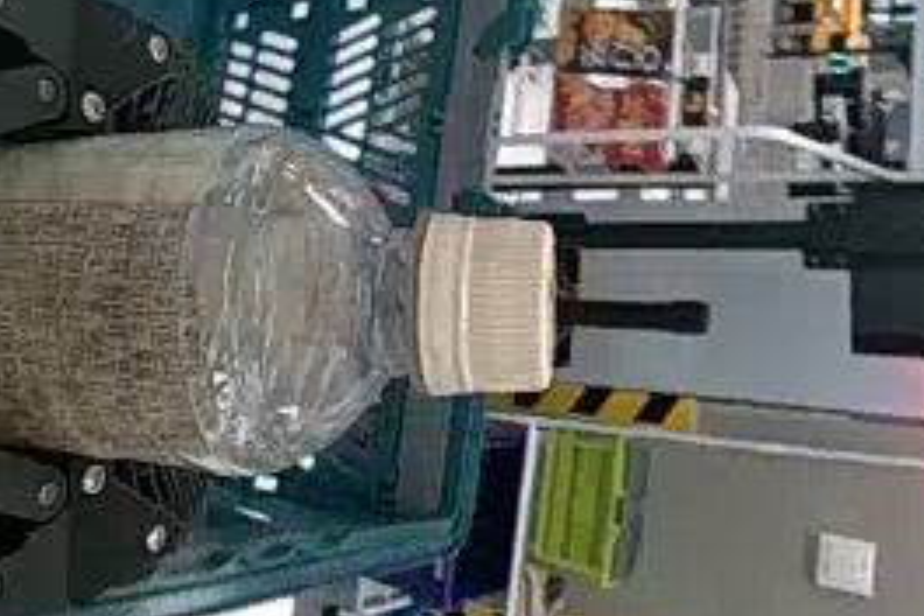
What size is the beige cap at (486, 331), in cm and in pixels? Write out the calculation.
True span ≈ 3.1 cm
Endpoints: (486, 222), (486, 390)
Apparent span = 390 - 222 = 168 px
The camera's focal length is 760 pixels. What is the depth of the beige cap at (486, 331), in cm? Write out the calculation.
Depth = focal length · true span / apparent span = 760 · 3.1 / 168 = 14.0 cm
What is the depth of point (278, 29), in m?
0.489
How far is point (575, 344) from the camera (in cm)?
225.8
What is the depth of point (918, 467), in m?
1.625
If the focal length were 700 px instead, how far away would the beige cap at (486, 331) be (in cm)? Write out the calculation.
Depth = focal length · true span / apparent span = 700 · 3.1 / 168 = 12.9 cm
